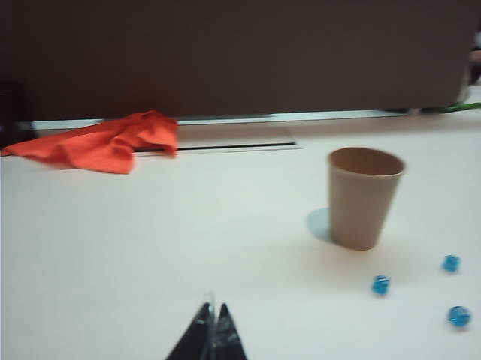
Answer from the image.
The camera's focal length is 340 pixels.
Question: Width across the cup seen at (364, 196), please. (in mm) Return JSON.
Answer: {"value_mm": 63}

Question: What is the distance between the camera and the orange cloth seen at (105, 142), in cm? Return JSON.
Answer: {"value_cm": 57.8}

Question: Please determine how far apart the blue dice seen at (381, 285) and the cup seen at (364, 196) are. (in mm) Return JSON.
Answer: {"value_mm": 80}

